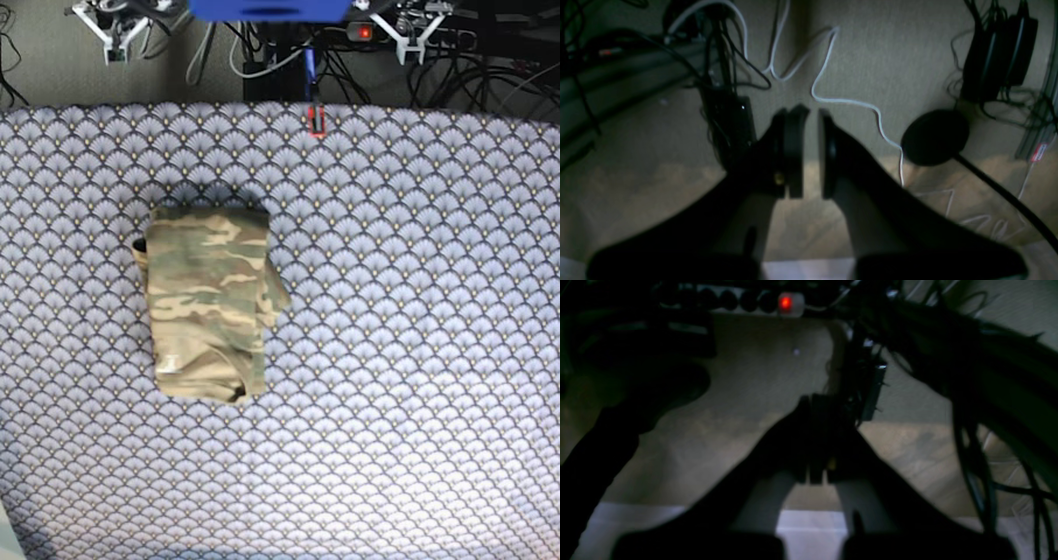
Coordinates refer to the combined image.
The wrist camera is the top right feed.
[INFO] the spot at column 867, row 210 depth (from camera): 6.7 centimeters.
